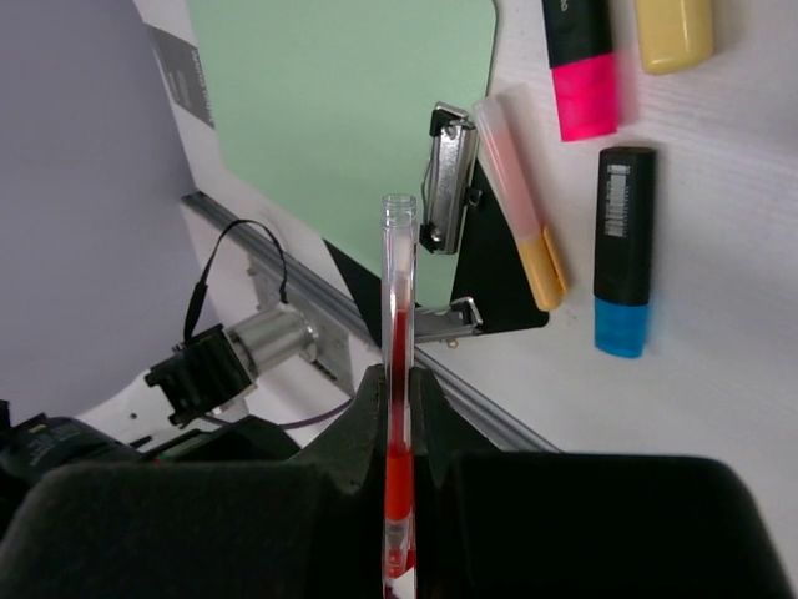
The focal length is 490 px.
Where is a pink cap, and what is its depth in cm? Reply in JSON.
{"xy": [586, 90], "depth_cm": 20.4}
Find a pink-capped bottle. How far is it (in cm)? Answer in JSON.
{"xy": [577, 24], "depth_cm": 19.4}
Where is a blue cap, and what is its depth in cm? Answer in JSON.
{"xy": [621, 325], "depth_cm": 24.5}
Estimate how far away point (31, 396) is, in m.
0.701
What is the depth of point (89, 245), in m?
0.659
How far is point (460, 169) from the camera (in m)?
0.284
